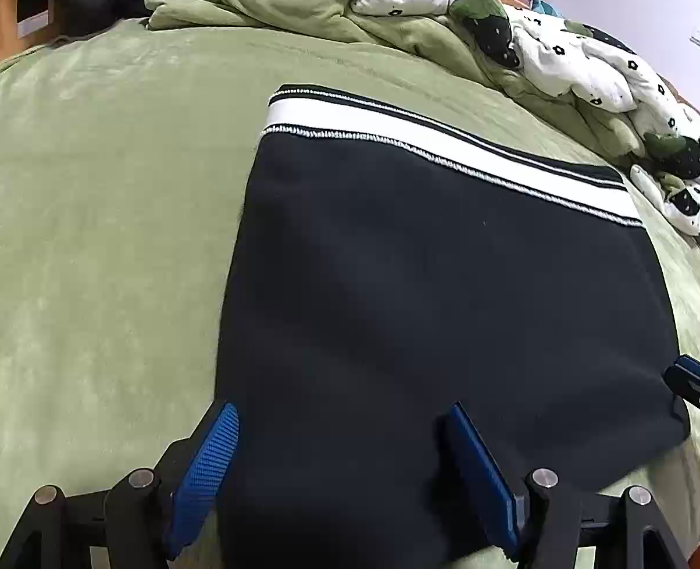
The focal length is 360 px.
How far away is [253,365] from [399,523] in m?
0.078

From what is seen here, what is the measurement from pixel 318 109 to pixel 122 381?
0.192m

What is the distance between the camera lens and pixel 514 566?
108 mm

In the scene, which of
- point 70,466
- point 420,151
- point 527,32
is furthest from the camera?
point 527,32

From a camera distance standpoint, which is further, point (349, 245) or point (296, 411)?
point (349, 245)

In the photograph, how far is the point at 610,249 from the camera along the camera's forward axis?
0.701ft

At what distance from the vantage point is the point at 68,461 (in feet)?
0.304

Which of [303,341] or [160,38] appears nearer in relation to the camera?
[303,341]

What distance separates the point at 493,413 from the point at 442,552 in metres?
0.060

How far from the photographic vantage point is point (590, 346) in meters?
0.163

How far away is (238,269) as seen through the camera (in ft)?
0.514

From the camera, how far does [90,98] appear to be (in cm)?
27.2

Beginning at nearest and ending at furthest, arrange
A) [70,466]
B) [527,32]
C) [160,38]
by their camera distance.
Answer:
[70,466] → [160,38] → [527,32]

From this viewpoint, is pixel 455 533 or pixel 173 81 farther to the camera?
pixel 173 81

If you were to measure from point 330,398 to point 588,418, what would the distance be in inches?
4.99

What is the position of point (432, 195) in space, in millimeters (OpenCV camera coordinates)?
(47, -51, 194)

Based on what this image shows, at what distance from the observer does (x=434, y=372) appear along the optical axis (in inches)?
5.40

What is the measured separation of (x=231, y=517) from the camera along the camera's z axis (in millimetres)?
92

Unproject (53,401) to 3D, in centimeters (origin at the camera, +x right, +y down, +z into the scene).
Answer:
(-12.4, 4.5, 10.4)

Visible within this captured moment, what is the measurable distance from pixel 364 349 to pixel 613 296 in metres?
0.178

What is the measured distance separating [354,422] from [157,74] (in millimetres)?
434

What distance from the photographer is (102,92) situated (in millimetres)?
284

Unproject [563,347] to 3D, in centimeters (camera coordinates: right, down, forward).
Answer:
(11.1, 3.0, 15.9)
